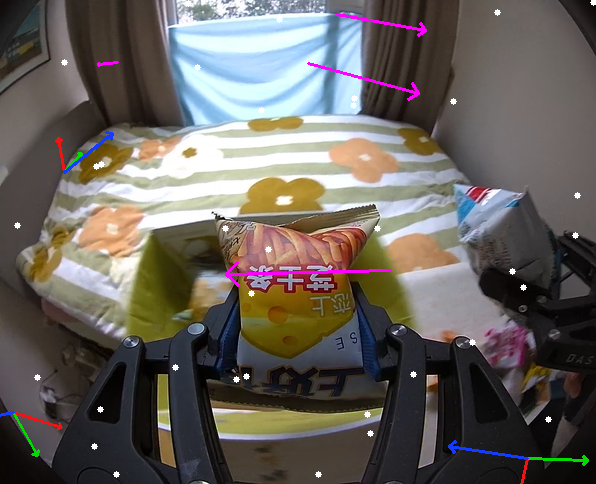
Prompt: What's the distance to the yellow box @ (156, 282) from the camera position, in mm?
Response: 280 millimetres

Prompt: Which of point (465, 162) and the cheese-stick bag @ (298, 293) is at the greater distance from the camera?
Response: point (465, 162)

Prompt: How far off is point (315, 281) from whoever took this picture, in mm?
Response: 97 millimetres

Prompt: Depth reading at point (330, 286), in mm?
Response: 96 millimetres

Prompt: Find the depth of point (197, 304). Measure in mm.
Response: 270 millimetres

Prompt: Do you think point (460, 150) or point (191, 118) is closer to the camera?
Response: point (460, 150)

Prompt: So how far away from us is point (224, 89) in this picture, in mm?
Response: 1135 millimetres

